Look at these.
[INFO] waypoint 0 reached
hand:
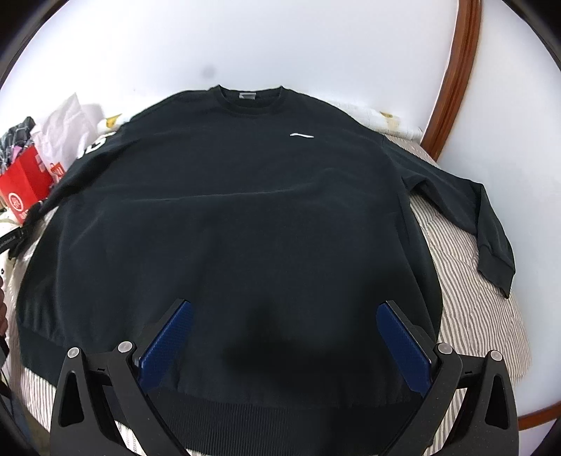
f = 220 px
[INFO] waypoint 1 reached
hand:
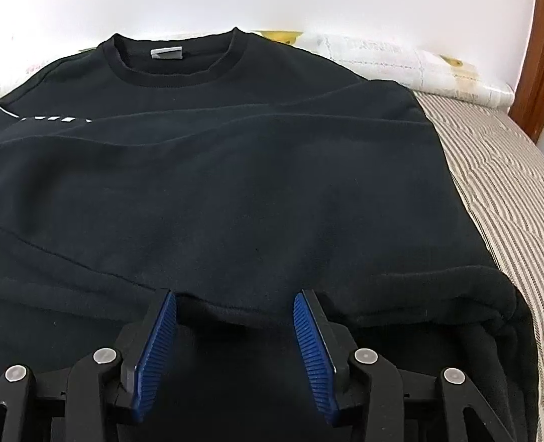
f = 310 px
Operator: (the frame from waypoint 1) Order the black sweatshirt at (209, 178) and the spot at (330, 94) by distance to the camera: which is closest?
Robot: The black sweatshirt at (209, 178) is closer.
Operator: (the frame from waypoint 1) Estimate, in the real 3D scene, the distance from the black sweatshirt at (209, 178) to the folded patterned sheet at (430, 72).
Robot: Close to 33.1 centimetres.
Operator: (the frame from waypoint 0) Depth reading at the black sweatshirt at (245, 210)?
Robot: Somewhere near 22.5 centimetres.
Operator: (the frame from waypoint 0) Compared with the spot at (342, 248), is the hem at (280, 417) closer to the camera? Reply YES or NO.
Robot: YES.
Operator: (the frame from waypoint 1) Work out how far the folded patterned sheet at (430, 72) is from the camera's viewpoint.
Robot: It's about 32.6 centimetres away.
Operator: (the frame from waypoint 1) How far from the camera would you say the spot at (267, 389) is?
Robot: Its depth is about 11.2 centimetres.
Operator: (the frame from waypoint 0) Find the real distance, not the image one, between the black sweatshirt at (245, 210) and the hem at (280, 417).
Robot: They're about 19.6 centimetres apart.
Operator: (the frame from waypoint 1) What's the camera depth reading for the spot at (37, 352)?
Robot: Roughly 10.5 centimetres from the viewpoint.
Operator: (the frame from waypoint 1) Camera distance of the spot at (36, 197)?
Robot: About 14.6 centimetres from the camera.
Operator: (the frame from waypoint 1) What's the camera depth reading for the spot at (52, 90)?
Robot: Maybe 27.3 centimetres.
